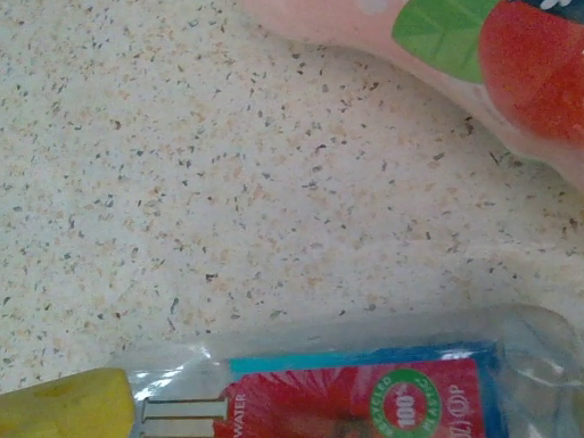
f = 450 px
* **the pink bottle seen at (525, 49) forward offset from the jaw tips along the approach axis:** 24 millimeters
* **Image-frame vertical shift to point the fingers at the pink bottle seen at (525, 49):** up
* **the pink bottle seen at (525, 49) lateral displacement from the fingertips:** 34 millimeters to the right
